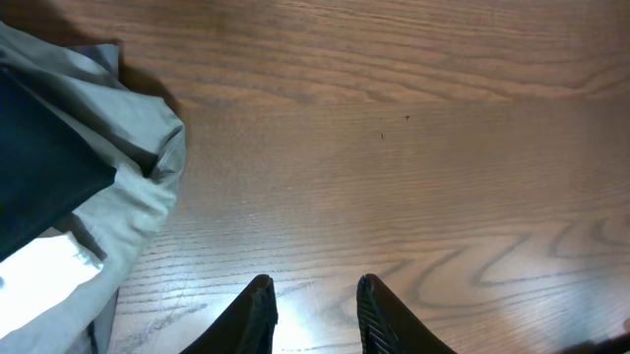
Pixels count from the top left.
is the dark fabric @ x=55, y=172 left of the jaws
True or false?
true
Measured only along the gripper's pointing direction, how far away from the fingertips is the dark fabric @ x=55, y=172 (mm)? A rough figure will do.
roughly 84 millimetres
